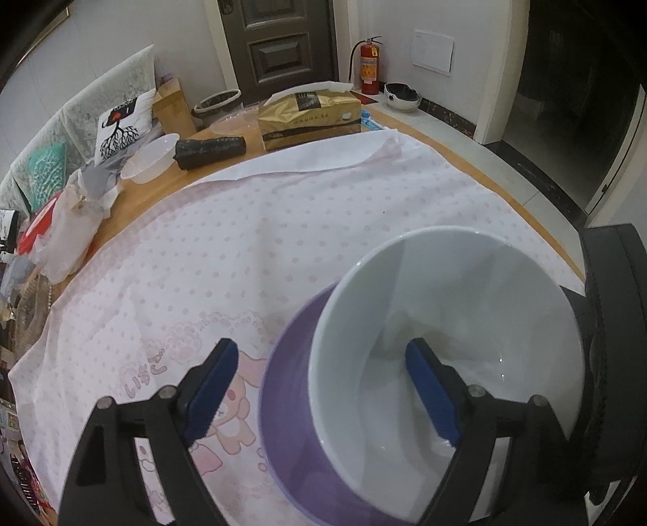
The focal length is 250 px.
<question>Say the depth of the purple bowl near (291, 389). Give it in cm. A rough figure will do. Number only. Not visible? Then just say "None".</question>
<answer>16</answer>
<question>Point to a gold tissue box, then give the depth in cm. Not visible? Then just say "None".</question>
<answer>(309, 113), 31 cm</answer>
<question>Find a pink dotted cloth and give the pixel. Not visible? Then just say "None".</question>
<answer>(251, 251)</answer>
<question>Find the counter. Give the pixel, then the depth in cm. Not visible? Then just say "None".</question>
<answer>(227, 166), 35 cm</answer>
